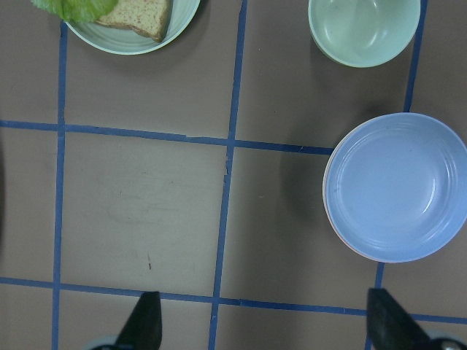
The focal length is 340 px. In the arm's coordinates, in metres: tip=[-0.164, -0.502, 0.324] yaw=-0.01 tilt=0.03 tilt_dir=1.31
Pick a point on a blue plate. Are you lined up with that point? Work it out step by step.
Blue plate: pixel (395, 184)
Spot straight below the gripper: (244, 195)
Error right in the picture ≈ 0.218 m
Error up in the picture ≈ 0.014 m
Picture right, in the arm's axes = (cos(yaw), sin(yaw)) = (cos(-0.01), sin(-0.01)) = (1.000, -0.010)
Picture up, in the arm's axes = (-sin(yaw), cos(yaw)) = (0.010, 1.000)
Move = error right × picture right + error up × picture up = 0.218 × (1.000, -0.010) + 0.014 × (0.010, 1.000) = (0.218, 0.012) m
New position = tip + move = (-0.164, -0.502) + (0.218, 0.012) = (0.054, -0.490) m
Distance to move = √(0.218² + 0.012²) = 0.218 m
Lined up (within 0.02 m)? 0.218 ≥ 0.02, so no
